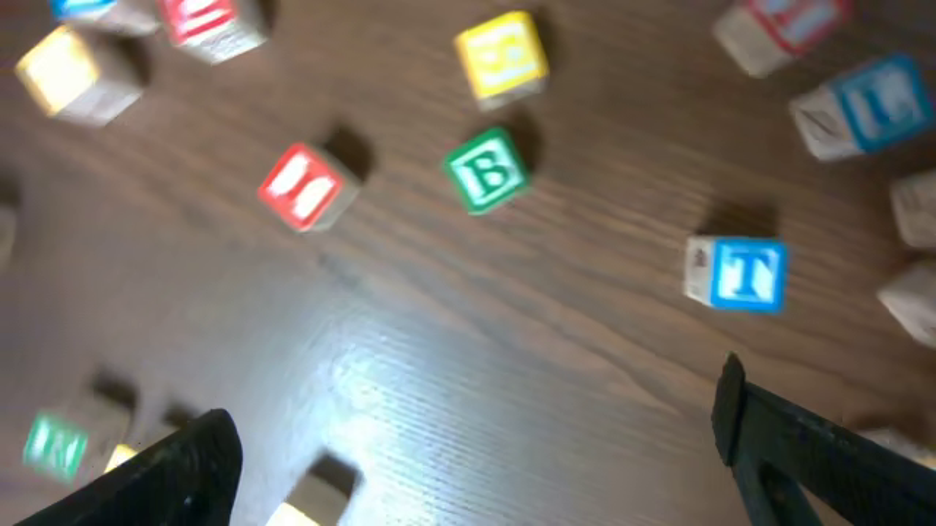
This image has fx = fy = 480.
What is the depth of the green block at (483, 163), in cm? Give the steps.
Real size ≈ 3.1 cm
Opposite edges: (471, 140), (504, 202)
Size in the image = √((504 − 471)² + (202 − 140)²) = 70 px
Depth = focal length × real size / size in the image = 480 × 3.1 / 70 = 21.3 cm
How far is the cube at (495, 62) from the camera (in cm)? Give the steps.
Real size ≈ 3.3 cm
Opposite edges: (467, 73), (540, 46)
Size in the image = √((540 − 467)² + (73 − 46)²) = 78 px
Depth = focal length × real size / size in the image = 480 × 3.3 / 78 = 20.3 cm
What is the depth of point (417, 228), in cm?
24.6
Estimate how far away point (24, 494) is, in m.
0.29
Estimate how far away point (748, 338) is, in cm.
23.5
